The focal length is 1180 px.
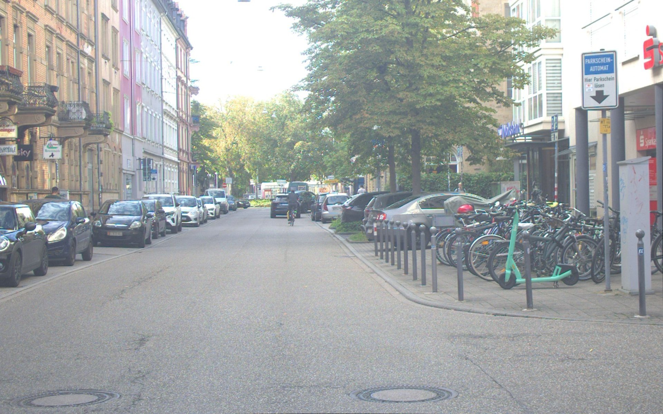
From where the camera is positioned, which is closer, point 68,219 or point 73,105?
point 68,219

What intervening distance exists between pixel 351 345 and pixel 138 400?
3355mm

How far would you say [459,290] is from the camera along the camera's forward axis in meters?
17.2

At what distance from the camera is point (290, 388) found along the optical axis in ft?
29.1

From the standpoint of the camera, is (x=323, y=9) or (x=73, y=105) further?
(x=73, y=105)

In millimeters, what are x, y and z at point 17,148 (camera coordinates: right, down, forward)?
(-9777, -1682, 37100)

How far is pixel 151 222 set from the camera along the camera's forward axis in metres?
36.6

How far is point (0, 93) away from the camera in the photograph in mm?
35239

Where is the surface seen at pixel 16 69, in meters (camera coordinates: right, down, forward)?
(-9.44, -3.99, 35.66)

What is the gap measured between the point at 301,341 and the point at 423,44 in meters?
25.9

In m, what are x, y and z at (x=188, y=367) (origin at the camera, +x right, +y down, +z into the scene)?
(-1.21, 1.41, 10.19)

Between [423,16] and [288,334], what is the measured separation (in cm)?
2308

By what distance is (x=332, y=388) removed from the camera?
8797mm

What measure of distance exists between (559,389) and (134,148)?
201 feet

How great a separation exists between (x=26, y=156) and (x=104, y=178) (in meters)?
18.0

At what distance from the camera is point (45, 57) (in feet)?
146

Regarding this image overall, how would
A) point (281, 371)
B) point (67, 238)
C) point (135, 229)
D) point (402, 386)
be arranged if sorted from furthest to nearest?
point (135, 229) → point (67, 238) → point (281, 371) → point (402, 386)

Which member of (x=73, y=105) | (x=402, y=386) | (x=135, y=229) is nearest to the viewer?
(x=402, y=386)

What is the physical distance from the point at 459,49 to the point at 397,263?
1185 centimetres

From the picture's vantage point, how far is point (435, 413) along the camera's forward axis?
25.6ft

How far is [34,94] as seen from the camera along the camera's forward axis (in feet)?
134

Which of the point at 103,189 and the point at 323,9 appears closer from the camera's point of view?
the point at 323,9

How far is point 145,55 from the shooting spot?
73.4 meters
